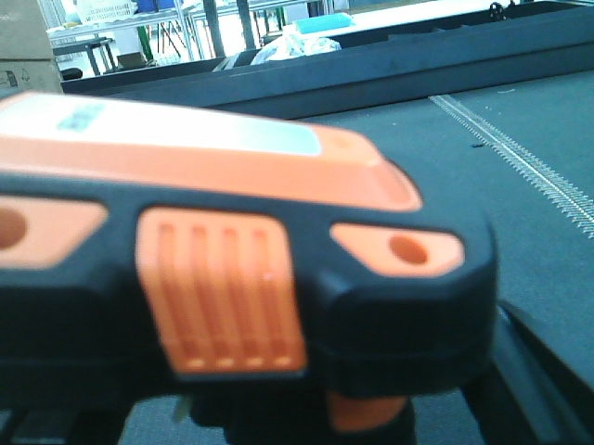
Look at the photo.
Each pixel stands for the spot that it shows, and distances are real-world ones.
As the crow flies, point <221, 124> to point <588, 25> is 0.751 m.
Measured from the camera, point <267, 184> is 0.070 m away.
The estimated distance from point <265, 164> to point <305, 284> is 0.023 m.
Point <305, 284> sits 0.061 m from the camera.
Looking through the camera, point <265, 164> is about 0.075 m away.
